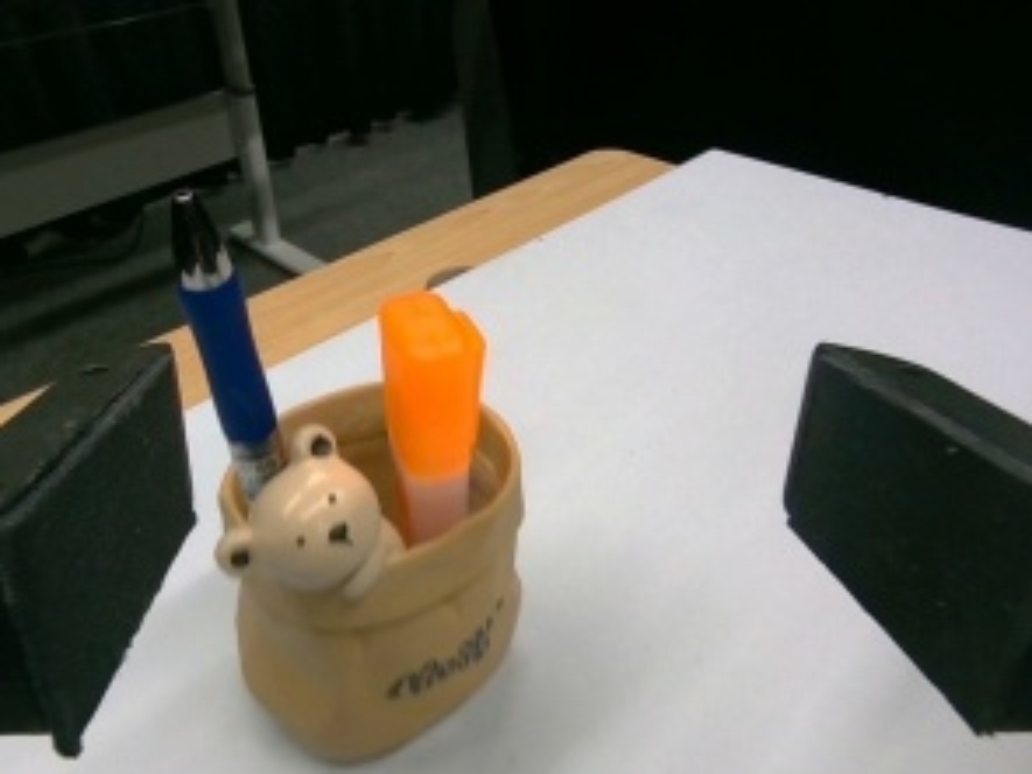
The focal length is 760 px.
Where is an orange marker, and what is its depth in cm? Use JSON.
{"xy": [432, 334], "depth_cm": 15.7}
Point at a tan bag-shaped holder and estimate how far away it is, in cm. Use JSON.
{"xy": [365, 667], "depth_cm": 18.7}
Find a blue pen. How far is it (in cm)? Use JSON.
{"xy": [208, 288], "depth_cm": 13.6}
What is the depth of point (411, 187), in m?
2.177
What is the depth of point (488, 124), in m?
1.441
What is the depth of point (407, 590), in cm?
17.6
